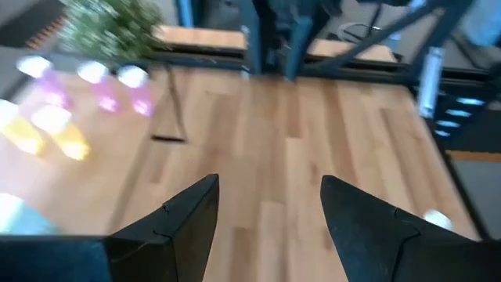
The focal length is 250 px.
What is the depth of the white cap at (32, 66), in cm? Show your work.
Real size: about 2.6 cm
Edges: (29, 74), (39, 55)
Apparent size = sqrt((39 - 29)^2 + (74 - 55)^2) = 21 px
Distance from the camera = focal length * real size / apparent size = 250 * 2.6 / 21 = 31.0 cm
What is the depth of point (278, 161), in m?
0.480
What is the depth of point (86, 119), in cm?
33.0
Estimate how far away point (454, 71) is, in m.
0.648
